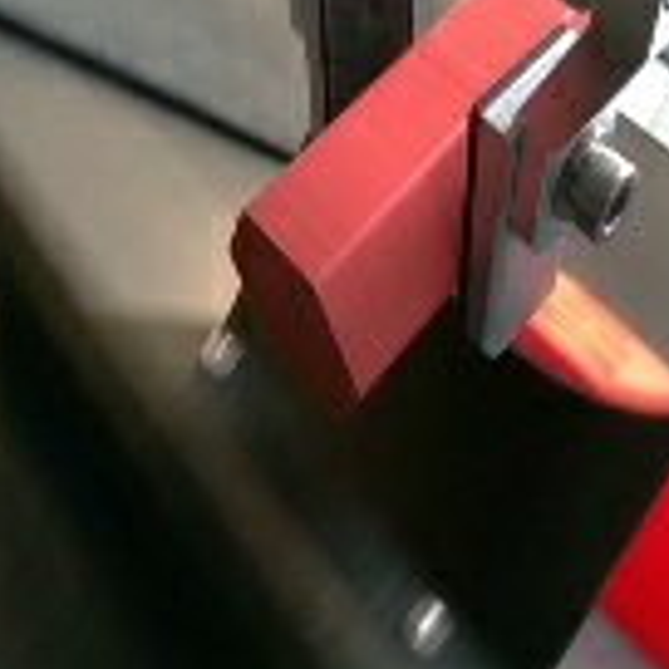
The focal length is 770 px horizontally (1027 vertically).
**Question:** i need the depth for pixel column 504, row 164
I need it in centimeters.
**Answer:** Roughly 11.3 centimeters from the viewpoint.

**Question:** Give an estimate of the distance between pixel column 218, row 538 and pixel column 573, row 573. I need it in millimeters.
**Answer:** Around 100 millimeters, point to point.

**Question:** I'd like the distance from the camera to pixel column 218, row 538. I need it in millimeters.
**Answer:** 103 millimeters or so.

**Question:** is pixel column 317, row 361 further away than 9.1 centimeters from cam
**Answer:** Yep

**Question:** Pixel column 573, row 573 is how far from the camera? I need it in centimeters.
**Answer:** Looks like 17.1 centimeters.

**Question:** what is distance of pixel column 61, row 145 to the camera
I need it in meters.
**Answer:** Its depth is about 0.279 meters.

